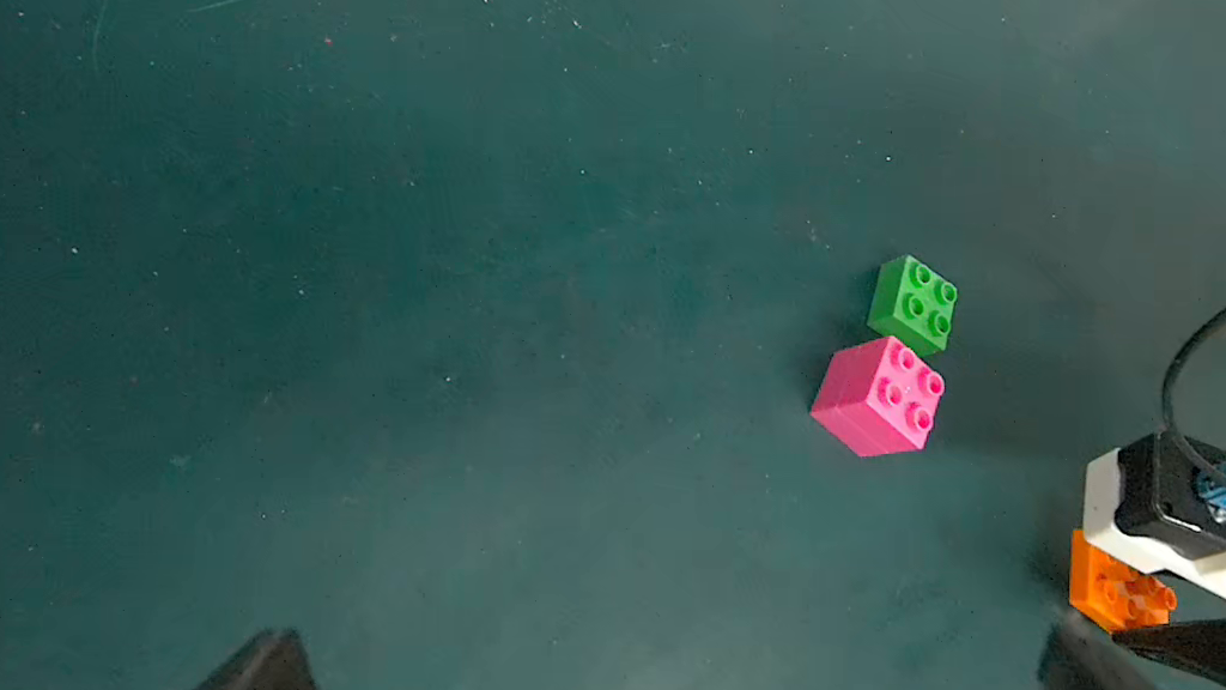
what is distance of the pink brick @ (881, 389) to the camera 0.313 m
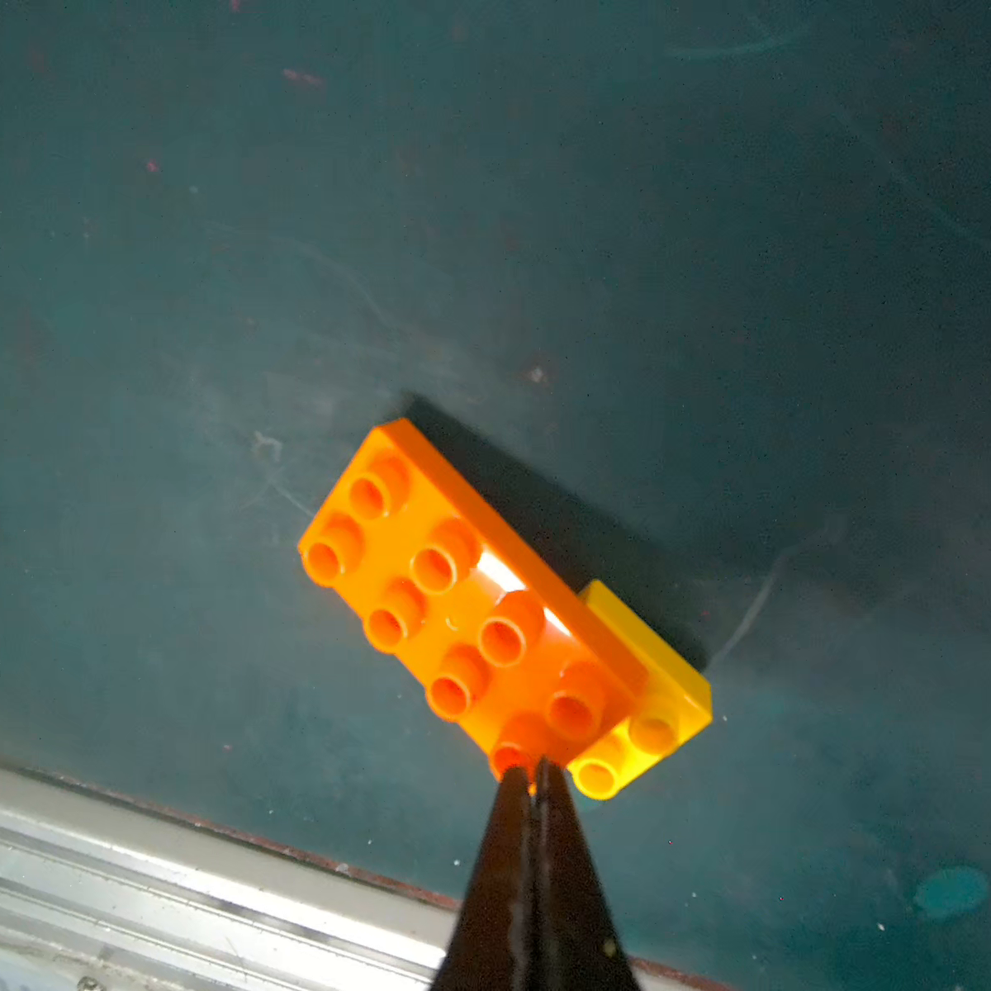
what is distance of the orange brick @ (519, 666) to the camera 0.095 m
